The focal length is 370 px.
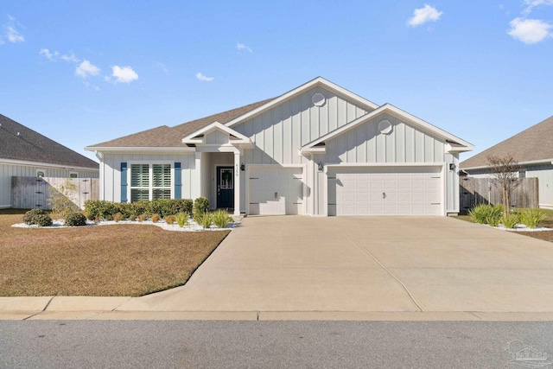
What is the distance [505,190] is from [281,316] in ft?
41.7

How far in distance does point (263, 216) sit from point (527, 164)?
1679 centimetres

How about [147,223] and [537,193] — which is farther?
[537,193]

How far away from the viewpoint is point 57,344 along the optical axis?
408cm

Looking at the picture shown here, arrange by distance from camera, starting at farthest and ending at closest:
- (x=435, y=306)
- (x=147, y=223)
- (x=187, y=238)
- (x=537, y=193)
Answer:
(x=537, y=193) → (x=147, y=223) → (x=187, y=238) → (x=435, y=306)

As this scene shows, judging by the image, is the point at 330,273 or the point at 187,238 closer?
the point at 330,273

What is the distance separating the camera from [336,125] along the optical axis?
18.2m

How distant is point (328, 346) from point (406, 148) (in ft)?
46.1

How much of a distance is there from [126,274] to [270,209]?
36.1 ft

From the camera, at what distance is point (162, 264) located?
750 centimetres

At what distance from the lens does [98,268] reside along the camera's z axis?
718 cm

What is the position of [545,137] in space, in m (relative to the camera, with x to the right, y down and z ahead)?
(17.22, -2.98, 23.67)

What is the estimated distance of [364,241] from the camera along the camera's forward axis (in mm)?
10289

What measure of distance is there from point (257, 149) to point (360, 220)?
5.98 meters

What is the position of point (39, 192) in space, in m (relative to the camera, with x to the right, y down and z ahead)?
(-13.51, 0.44, 21.08)

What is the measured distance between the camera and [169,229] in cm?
1241

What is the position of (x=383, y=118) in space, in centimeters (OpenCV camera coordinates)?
(478, -294, 1658)

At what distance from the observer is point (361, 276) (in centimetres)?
678

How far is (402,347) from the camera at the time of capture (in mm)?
3996

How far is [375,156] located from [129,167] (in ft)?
37.8

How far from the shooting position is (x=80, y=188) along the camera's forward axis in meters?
19.8

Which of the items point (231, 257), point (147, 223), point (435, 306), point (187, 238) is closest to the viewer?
point (435, 306)

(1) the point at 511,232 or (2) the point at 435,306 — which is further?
(1) the point at 511,232
